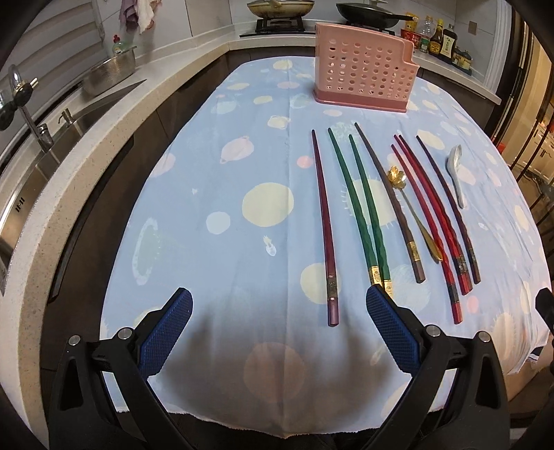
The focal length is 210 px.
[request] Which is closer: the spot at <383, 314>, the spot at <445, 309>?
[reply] the spot at <383, 314>
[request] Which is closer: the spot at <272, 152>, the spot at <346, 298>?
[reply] the spot at <346, 298>
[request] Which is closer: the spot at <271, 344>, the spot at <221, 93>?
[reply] the spot at <271, 344>
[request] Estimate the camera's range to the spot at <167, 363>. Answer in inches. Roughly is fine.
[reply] about 5 inches
